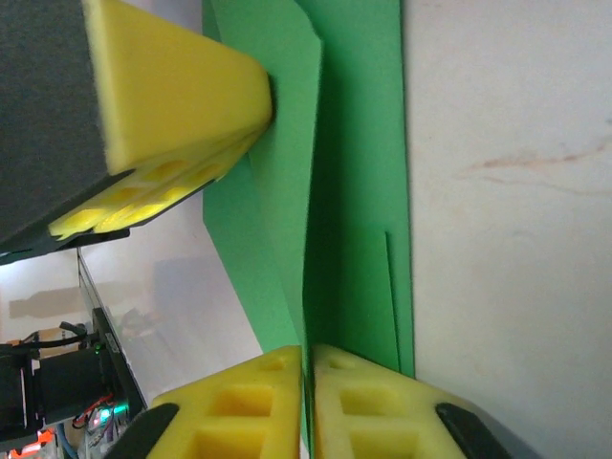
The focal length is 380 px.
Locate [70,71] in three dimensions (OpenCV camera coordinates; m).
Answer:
(-0.044, -0.030, 0.070)

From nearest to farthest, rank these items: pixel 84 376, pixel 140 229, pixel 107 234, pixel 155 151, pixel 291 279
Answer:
pixel 155 151 → pixel 291 279 → pixel 107 234 → pixel 140 229 → pixel 84 376

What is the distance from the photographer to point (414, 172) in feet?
0.246

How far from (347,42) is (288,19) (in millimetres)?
15

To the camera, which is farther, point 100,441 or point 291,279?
point 100,441

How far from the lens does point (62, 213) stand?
7.8 centimetres

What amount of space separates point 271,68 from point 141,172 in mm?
41

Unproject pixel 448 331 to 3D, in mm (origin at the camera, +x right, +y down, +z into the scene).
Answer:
(28, 20, 72)

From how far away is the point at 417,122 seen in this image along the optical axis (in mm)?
73

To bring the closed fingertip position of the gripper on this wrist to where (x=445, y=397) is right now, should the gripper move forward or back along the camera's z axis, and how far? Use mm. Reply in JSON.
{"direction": "back", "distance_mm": 27}

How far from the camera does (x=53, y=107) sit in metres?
0.072

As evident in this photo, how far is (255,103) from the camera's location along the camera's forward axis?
0.088m

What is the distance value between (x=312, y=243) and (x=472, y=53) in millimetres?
56

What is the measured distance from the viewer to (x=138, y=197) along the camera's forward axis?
0.092 m

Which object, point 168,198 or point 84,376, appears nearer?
point 168,198

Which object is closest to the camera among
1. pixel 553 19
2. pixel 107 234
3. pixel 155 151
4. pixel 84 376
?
pixel 553 19

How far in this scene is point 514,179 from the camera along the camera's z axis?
2.35 inches

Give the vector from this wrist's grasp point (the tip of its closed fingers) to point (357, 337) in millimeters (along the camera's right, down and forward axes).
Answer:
(11, -8, -4)

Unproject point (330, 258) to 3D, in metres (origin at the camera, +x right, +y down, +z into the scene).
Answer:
(0.007, 0.007, 0.095)

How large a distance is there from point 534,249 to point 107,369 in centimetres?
41.8

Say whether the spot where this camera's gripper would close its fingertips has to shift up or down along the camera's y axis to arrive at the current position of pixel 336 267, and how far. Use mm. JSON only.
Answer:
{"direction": "up", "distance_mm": 24}

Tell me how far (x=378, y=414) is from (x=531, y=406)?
0.087 feet

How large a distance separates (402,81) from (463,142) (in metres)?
0.018

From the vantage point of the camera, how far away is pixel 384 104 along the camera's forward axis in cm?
7.7

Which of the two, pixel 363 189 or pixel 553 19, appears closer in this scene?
pixel 553 19

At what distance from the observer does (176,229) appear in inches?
7.88

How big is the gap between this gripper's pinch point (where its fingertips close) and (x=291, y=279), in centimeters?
2.2
